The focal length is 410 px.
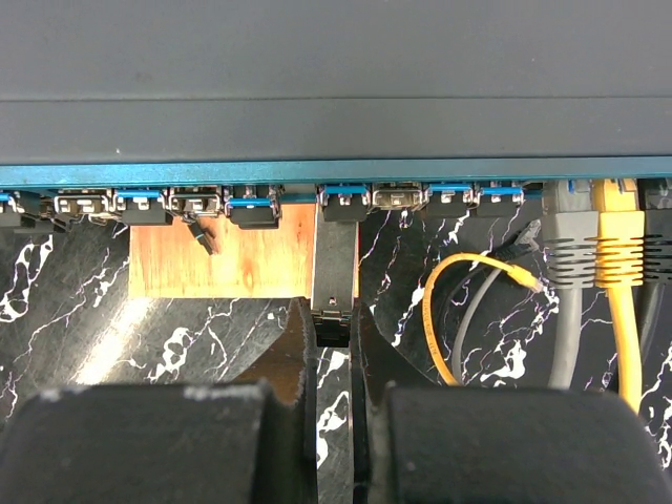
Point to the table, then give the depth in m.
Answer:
(126, 336), 0.400 m

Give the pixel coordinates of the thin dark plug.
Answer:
(335, 261)

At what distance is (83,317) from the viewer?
0.397 m

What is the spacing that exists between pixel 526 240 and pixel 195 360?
0.365 m

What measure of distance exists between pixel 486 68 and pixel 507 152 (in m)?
0.023

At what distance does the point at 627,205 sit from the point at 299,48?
103 millimetres

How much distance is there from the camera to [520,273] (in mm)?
404

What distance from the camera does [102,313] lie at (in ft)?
1.310

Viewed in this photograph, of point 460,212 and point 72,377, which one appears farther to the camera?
point 72,377

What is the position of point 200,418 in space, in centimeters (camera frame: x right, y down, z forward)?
(-1.1, 1.3, 3.3)

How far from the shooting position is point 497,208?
0.381ft

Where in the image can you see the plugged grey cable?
(567, 261)

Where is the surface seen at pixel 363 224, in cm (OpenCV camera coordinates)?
(2.4, -3.3, 42.7)

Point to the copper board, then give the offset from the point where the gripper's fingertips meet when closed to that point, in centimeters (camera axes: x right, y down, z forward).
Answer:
(231, 257), offset (-10.4, -1.8, 25.1)

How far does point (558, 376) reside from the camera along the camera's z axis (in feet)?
0.432

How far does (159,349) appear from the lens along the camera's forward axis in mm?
402

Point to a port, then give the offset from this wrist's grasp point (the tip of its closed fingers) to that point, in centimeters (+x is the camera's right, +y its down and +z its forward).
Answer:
(342, 197), offset (0.2, -3.5, -3.7)

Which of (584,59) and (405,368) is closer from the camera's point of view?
(405,368)

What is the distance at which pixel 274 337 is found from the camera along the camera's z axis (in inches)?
16.26

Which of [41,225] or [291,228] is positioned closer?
[41,225]

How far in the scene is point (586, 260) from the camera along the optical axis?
120 mm

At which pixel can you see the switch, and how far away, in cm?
(336, 84), 10.4 cm
